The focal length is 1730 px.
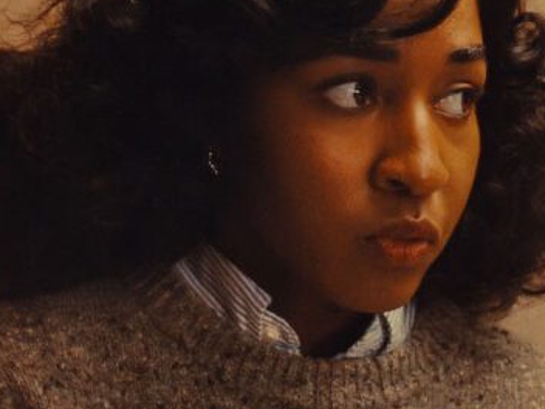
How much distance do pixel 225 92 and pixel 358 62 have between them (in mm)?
95

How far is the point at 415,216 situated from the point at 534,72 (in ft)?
0.67

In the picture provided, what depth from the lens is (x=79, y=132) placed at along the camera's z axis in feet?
3.53

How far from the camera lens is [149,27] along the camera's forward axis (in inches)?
41.4

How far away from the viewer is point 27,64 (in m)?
1.10

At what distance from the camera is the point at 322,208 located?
101cm

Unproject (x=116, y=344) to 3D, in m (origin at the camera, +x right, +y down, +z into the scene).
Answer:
(-0.10, 0.09, 1.08)

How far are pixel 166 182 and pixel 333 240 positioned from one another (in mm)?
136

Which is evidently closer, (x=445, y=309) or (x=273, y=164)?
(x=273, y=164)

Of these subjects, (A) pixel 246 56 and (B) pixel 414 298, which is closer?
(A) pixel 246 56

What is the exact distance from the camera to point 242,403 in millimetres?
1084

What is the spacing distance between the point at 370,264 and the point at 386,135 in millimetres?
77

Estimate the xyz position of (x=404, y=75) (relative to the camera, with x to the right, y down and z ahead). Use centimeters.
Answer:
(8, -8, 100)

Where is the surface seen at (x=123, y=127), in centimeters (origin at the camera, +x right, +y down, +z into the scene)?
(-9, -5, 109)

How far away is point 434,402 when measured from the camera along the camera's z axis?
1146 millimetres

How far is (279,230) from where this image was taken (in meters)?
1.04

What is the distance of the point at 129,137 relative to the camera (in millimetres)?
1095

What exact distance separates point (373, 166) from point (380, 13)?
0.09 metres

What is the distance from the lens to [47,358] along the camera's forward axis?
1.06m
